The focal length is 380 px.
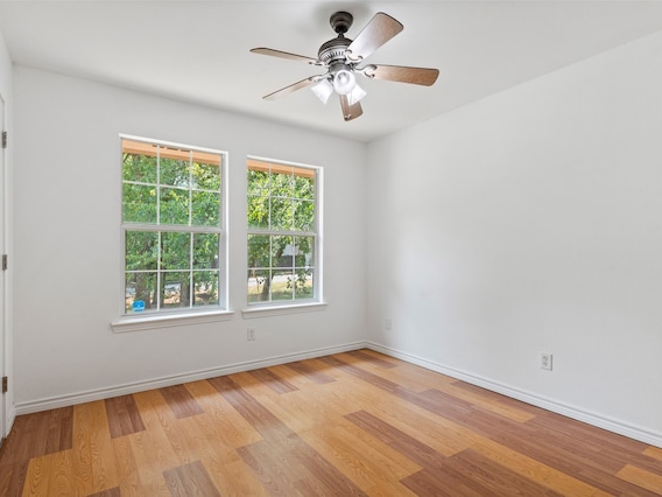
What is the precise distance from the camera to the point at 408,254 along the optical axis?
4072mm

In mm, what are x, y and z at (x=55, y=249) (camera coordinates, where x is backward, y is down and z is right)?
(-2772, 4, -2076)

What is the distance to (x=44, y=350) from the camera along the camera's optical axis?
2.72m

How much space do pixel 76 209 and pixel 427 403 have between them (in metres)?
3.12

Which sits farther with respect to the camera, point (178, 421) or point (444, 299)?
point (444, 299)

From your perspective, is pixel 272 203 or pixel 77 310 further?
pixel 272 203

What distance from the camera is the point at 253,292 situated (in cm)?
388

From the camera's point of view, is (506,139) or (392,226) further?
(392,226)

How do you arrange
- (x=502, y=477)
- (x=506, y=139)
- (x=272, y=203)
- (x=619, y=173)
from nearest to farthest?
(x=502, y=477) < (x=619, y=173) < (x=506, y=139) < (x=272, y=203)

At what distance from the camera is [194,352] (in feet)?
11.1

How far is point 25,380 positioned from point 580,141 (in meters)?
4.33

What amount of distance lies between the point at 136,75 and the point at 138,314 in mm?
1933

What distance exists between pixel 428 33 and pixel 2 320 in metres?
3.18

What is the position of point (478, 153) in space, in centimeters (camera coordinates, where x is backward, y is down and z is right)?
(-339, -85, 131)

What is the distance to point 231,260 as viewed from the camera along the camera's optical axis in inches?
143

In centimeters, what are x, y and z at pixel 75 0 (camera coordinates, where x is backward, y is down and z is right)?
(-199, -134, -138)

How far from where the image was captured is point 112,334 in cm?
300

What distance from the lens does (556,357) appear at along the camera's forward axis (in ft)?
9.31

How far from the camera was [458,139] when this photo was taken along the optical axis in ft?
11.7

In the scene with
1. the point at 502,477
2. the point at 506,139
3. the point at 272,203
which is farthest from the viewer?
the point at 272,203

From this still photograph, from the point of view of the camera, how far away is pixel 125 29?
2.25m

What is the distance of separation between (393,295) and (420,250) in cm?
64

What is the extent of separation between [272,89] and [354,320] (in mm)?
2741
